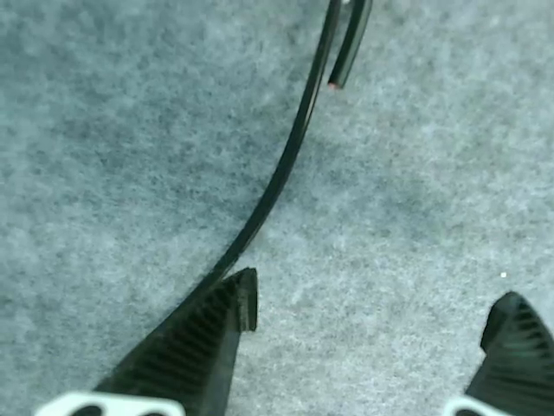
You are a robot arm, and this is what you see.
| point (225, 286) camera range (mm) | 111 |
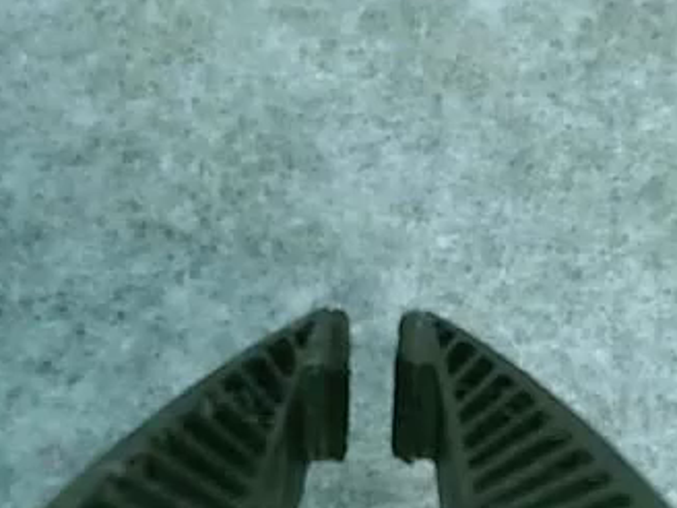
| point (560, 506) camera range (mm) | 90 |
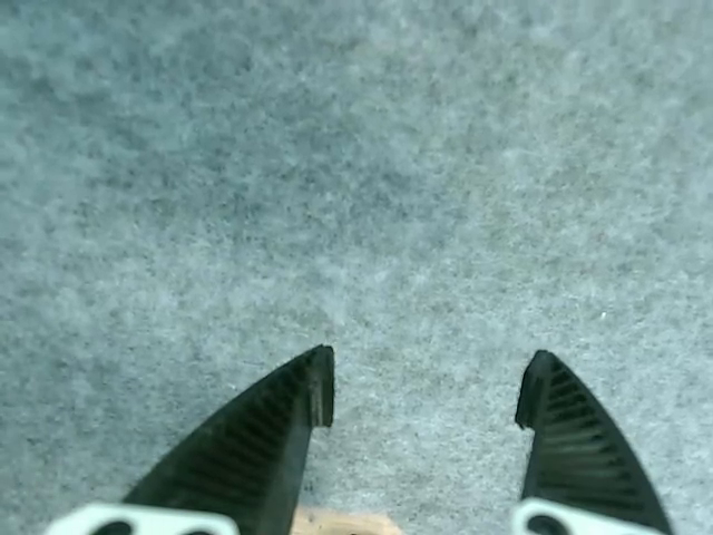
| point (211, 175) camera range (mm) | 144 |
